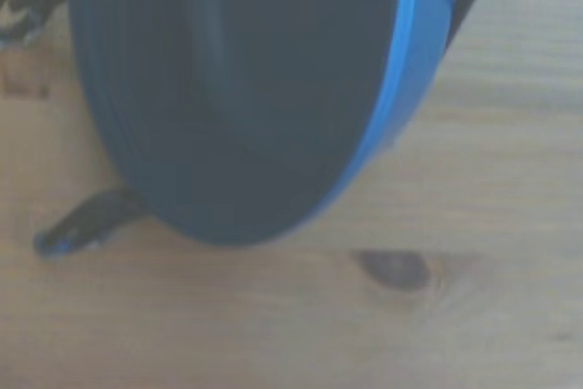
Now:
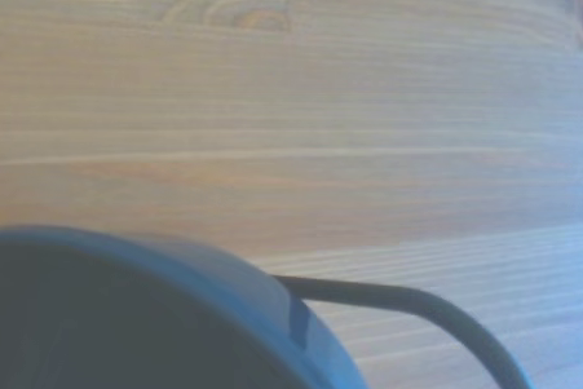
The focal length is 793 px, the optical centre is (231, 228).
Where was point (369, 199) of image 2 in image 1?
out of view
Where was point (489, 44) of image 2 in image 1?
out of view
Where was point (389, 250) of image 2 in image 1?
out of view
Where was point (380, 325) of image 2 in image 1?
[569, 53]
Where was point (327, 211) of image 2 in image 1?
out of view
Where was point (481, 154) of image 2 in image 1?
out of view
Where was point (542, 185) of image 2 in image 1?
out of view
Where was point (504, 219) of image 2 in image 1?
out of view
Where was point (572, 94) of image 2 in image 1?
out of view
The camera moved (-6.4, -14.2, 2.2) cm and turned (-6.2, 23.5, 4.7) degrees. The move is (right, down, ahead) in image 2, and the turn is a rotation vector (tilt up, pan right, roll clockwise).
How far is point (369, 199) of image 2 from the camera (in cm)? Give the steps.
Match in image 1: out of view, so can't triangulate
Estimated depth ≈ 30.2 cm
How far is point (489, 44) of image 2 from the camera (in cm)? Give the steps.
Match in image 1: out of view, so can't triangulate
Estimated depth ≈ 34.6 cm
